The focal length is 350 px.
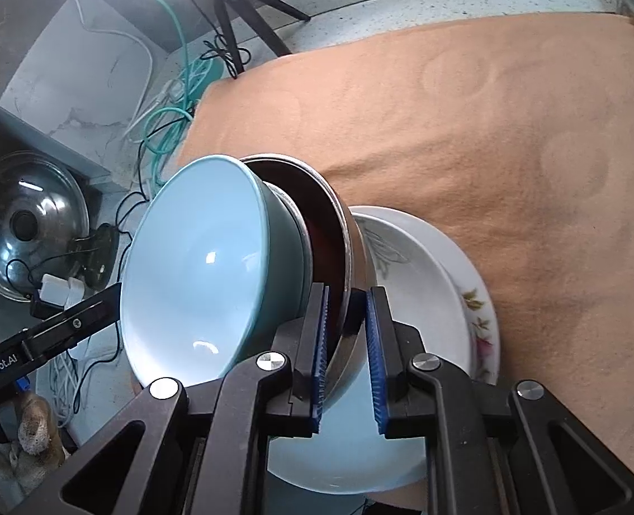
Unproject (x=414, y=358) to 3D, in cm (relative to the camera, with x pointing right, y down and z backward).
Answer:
(2.4, 2.6, -8.2)

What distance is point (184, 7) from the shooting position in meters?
0.47

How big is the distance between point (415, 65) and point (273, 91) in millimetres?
175

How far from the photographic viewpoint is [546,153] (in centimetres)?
19.7

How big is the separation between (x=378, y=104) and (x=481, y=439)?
0.29m

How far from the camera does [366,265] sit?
0.14 m

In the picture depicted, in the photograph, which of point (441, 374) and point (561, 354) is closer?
point (441, 374)

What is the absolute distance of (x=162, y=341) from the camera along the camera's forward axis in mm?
150

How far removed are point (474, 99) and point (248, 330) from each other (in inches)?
9.73

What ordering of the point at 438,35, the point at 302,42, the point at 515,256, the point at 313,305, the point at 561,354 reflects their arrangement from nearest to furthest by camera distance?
the point at 313,305 < the point at 561,354 < the point at 515,256 < the point at 438,35 < the point at 302,42

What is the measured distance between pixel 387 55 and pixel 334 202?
249 mm

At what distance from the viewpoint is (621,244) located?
15.8 cm

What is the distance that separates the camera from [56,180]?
22.42 inches

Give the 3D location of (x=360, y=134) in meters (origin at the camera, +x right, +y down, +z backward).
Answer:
(0.038, -0.107, -0.287)

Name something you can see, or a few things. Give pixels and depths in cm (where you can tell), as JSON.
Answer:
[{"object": "tripod", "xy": [234, 5], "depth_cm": 33.0}, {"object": "orange cloth", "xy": [592, 189], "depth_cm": 17.5}, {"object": "white bowl", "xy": [419, 279], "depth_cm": 19.4}, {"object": "floral plate", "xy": [483, 318], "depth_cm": 18.1}, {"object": "steel lid", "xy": [27, 223]}, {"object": "blue bowl", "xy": [206, 273], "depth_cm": 15.5}]

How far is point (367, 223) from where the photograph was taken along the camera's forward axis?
209 millimetres

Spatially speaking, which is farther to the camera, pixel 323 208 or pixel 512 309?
pixel 512 309

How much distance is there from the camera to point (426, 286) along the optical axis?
0.19 m
